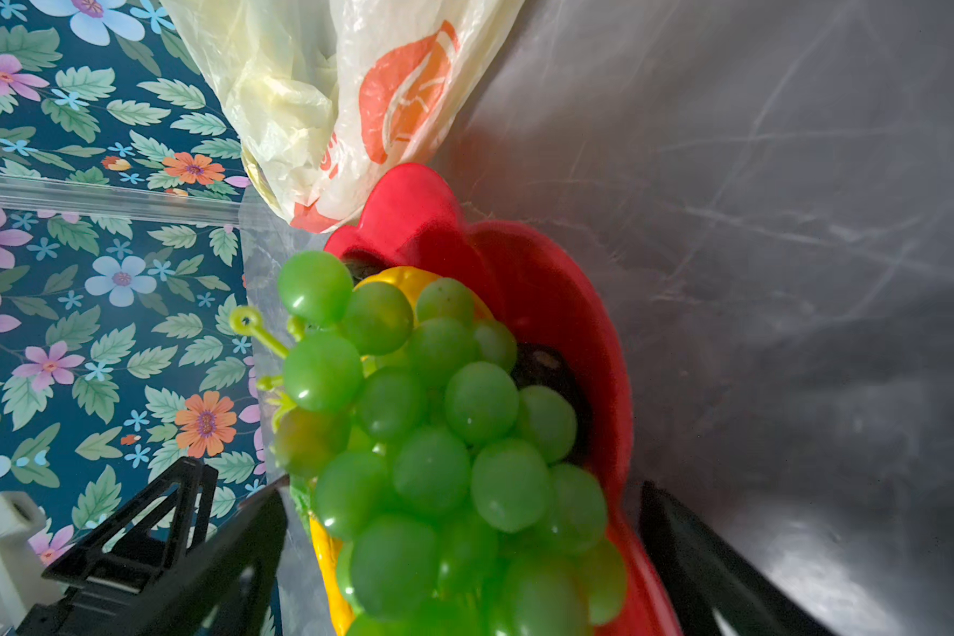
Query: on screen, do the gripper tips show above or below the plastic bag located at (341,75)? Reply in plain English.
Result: In the camera image, the gripper tips are below the plastic bag located at (341,75).
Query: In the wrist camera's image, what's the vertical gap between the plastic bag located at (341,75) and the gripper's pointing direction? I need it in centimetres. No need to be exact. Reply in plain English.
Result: You need 10cm up.
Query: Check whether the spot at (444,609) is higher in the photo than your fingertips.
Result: No.
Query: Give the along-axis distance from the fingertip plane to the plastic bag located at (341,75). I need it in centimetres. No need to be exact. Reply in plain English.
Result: The plastic bag located at (341,75) is 10cm ahead.
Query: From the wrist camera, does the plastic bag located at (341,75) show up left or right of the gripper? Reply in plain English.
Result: Going by the photo, left.
